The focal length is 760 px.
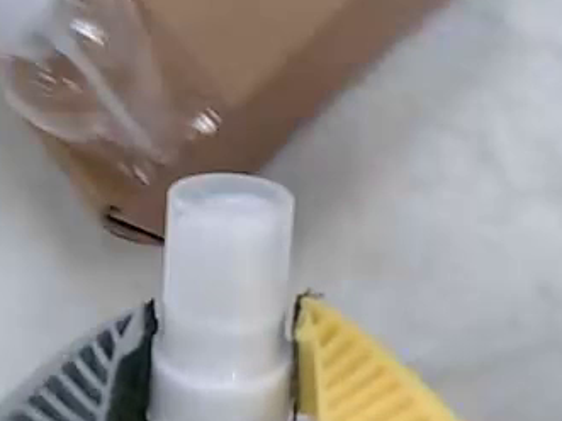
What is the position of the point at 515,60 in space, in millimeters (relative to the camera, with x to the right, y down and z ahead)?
(68, -44, 229)

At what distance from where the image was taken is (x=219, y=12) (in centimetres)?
27.1

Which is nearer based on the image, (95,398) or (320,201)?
(95,398)

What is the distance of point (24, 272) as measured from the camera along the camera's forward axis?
0.979 feet

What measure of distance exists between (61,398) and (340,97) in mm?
159

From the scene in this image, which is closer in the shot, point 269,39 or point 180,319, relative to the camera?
point 180,319

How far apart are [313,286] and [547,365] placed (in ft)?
0.227

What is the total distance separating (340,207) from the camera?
0.775 ft

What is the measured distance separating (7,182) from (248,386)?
0.218 meters

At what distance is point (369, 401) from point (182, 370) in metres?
0.032

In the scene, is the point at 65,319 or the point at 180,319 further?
the point at 65,319

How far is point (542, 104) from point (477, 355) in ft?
0.244

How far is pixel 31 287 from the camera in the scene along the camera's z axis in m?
0.296

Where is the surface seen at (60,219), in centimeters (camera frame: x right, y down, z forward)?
(-8.7, 0.4, 29.8)

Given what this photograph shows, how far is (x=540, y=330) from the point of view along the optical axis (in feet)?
0.722

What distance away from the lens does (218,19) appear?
0.888ft

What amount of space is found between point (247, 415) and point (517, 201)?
13.1 centimetres

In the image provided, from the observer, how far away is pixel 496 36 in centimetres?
23.1

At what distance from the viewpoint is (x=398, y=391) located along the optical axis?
0.107 m

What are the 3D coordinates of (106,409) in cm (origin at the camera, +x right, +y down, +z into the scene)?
(-2.4, 2.7, 10.3)

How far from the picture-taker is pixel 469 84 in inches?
9.10
